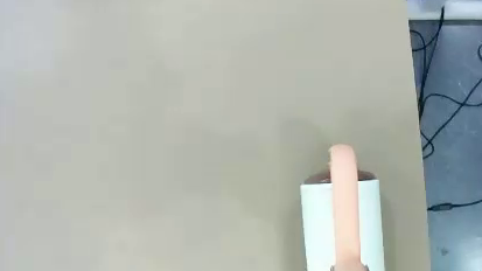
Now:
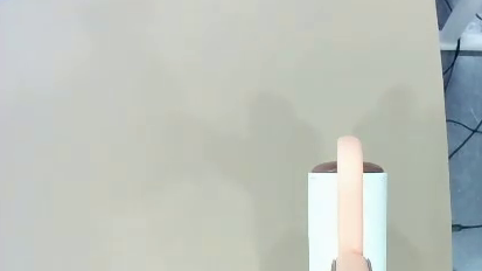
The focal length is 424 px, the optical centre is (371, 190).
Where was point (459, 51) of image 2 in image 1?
[443, 21]
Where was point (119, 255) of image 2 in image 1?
out of view
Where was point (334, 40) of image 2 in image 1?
[281, 28]
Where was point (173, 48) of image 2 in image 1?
[102, 51]
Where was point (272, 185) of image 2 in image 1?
[217, 205]
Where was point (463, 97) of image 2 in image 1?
[449, 69]
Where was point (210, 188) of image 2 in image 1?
[150, 212]
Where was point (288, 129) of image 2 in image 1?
[232, 138]
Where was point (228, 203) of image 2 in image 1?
[170, 228]
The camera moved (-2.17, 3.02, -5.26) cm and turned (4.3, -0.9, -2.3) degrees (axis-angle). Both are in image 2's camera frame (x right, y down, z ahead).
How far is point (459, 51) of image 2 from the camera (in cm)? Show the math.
Same point in image 1: (443, 21)
Lens distortion: too large to triangulate
Depth by eye ≈ 111.9 cm
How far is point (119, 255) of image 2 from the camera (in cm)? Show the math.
Same point in image 1: out of view, so can't triangulate
Depth by eye ≈ 31.4 cm
